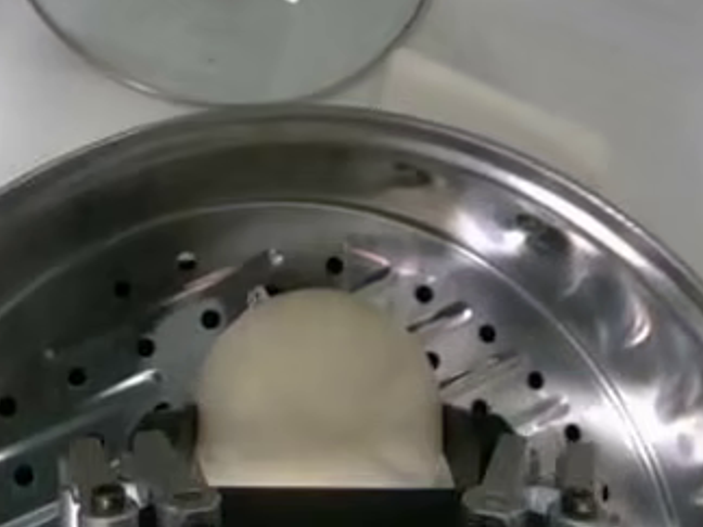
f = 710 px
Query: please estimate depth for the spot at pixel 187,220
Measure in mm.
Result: Close to 253 mm.
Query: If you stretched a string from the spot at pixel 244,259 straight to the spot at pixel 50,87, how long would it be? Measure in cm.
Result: About 22.4 cm apart.
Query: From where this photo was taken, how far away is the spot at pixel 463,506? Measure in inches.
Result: It's roughly 6.2 in from the lens.
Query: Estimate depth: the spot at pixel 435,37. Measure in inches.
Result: 18.0 in or so.
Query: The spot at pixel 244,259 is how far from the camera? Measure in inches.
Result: That's 10.1 in.
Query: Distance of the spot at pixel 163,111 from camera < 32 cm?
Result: No.
